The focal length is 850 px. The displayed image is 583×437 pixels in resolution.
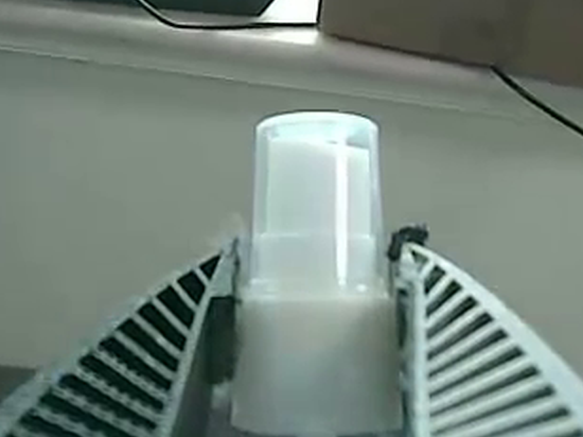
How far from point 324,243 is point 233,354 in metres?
0.021

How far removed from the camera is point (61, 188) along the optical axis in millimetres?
498

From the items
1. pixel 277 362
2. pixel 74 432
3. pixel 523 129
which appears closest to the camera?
pixel 74 432

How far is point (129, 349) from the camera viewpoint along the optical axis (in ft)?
0.367

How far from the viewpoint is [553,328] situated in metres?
0.575

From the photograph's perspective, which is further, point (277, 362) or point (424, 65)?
point (424, 65)

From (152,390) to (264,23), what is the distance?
354mm

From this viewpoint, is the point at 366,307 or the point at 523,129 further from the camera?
the point at 523,129

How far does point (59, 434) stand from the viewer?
0.097 m

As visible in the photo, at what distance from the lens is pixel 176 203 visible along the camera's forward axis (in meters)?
0.508

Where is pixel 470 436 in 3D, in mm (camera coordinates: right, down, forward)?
(19, 23, 95)

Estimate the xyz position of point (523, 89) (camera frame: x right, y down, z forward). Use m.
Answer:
(0.119, -0.066, 0.436)

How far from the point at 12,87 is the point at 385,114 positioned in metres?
0.208

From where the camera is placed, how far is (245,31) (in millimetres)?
432

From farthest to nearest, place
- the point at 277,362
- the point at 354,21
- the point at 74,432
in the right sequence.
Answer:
the point at 354,21 → the point at 277,362 → the point at 74,432

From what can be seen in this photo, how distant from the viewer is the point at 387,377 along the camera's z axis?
0.128 metres

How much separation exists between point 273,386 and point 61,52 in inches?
13.59

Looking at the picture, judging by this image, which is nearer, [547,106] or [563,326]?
[547,106]

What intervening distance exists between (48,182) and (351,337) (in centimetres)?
40.2

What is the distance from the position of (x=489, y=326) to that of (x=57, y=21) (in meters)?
0.358

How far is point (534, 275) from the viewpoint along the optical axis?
550 millimetres

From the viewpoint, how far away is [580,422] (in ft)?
0.305

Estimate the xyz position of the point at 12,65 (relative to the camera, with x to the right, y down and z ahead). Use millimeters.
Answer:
(-151, -83, 455)
